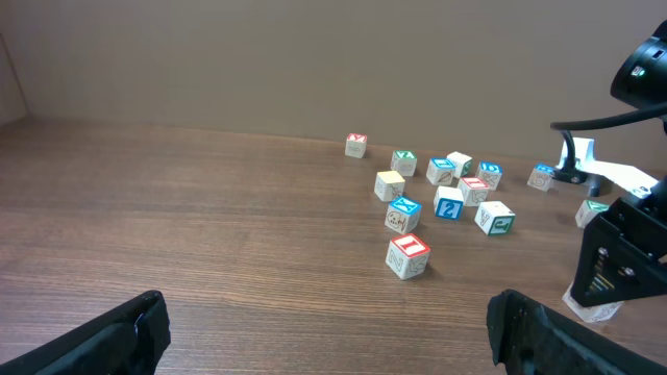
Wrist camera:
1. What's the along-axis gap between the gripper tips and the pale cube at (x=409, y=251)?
7.8 inches.
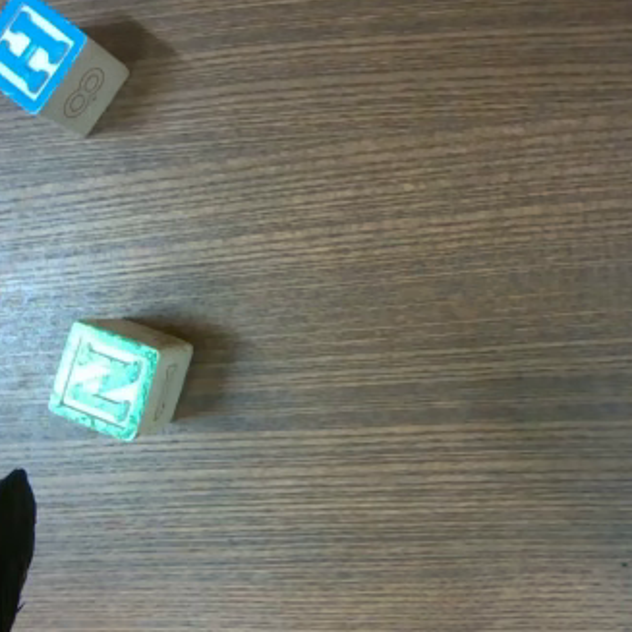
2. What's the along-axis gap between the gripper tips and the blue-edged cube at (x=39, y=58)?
5.1 inches.
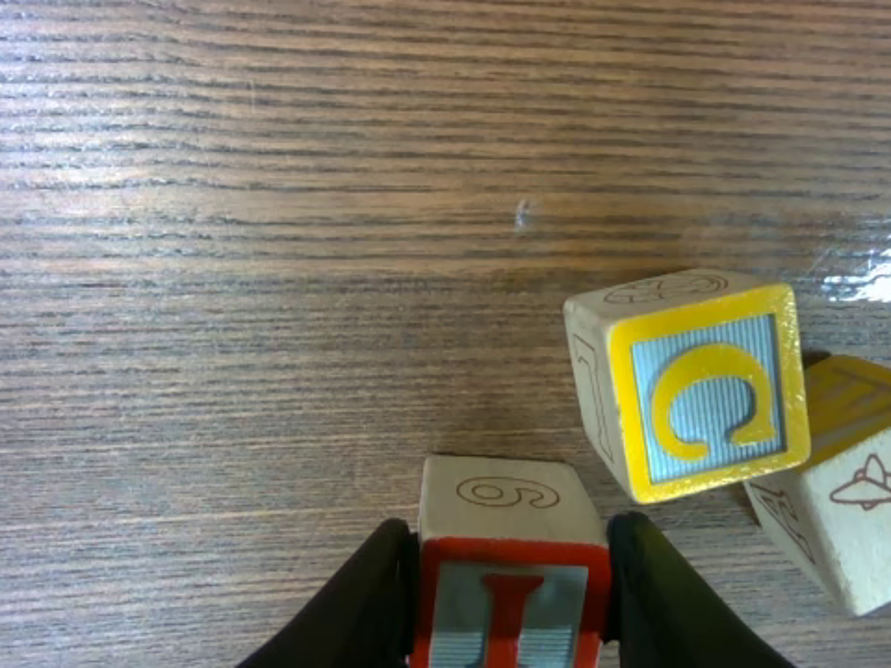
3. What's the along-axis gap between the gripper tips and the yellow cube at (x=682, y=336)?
0.3 inches.
